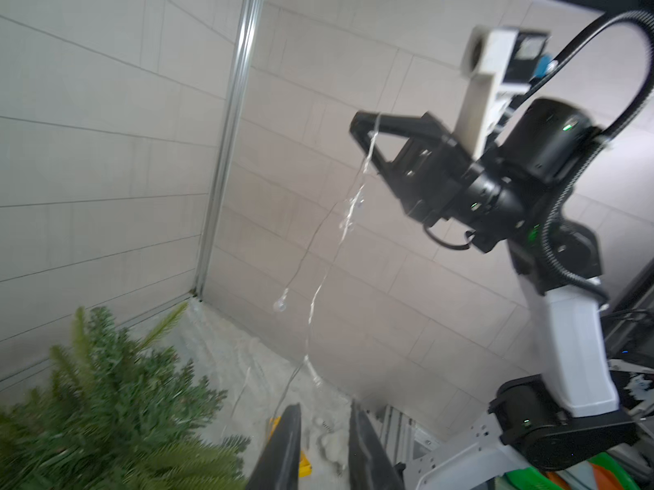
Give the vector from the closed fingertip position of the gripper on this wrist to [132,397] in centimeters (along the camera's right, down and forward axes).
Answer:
(-18.1, 7.9, 15.6)

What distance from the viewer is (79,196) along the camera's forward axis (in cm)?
53.0

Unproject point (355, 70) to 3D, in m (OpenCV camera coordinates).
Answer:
(0.067, -0.387, 0.665)

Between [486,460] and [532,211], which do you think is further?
[486,460]

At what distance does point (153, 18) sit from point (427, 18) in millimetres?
543

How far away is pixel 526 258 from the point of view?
0.992ft

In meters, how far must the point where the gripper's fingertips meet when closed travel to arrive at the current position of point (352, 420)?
0.01

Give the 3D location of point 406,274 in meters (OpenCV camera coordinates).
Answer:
(0.201, 0.073, 0.698)

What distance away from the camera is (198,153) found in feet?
2.43

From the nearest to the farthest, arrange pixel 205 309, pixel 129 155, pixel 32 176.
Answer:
pixel 32 176 < pixel 129 155 < pixel 205 309

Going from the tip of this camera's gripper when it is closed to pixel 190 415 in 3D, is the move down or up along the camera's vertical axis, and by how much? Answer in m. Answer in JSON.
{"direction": "down", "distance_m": 0.117}

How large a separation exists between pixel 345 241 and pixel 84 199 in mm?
564

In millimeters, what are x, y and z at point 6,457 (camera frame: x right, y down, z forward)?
(-281, 174, 231)

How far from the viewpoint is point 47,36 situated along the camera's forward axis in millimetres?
407

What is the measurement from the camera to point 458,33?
591 millimetres

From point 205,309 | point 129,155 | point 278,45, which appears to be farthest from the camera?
point 205,309

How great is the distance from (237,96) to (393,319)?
2.305ft

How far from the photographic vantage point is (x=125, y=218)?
0.63m

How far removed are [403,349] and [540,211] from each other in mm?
552

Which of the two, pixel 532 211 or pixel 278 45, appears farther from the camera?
pixel 278 45

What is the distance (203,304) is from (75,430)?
2.169ft

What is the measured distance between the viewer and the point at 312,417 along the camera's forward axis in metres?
0.68

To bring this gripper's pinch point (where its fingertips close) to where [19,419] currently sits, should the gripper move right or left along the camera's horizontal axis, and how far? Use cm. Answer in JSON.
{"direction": "left", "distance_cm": 28.8}

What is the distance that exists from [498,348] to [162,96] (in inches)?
36.82

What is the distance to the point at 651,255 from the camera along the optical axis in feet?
1.75

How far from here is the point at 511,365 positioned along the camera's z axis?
65.4cm

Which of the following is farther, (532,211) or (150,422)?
(532,211)
